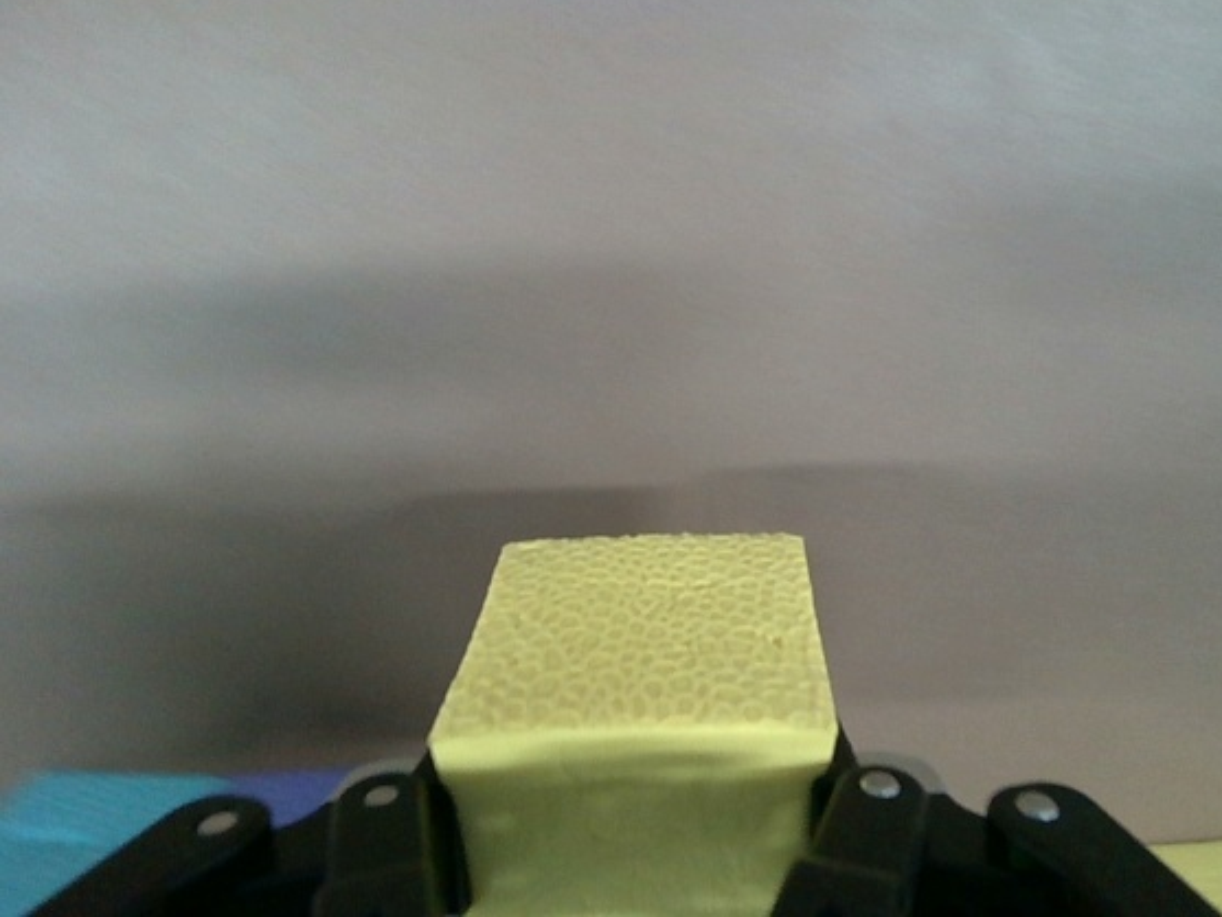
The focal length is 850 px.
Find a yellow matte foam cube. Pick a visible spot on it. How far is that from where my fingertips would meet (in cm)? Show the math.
Where the fingertips would meet: pixel (651, 703), depth ≈ 16.4 cm
Yellow matte foam cube: pixel (637, 731), depth ≈ 12.0 cm
Forward = object depth − fingertip depth = 12.0 − 16.4 = -4.4 cm
Right of the fingertips ≈ 0.1 cm
Down from the fingertips ≈ -1.2 cm
Distance = √(forward² + right² + down²) = √((-4.4)² + 0.1² + (-1.2)²) = 4.6 cm
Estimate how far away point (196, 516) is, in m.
0.23
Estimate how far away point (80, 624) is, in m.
0.23
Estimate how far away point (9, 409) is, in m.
0.22
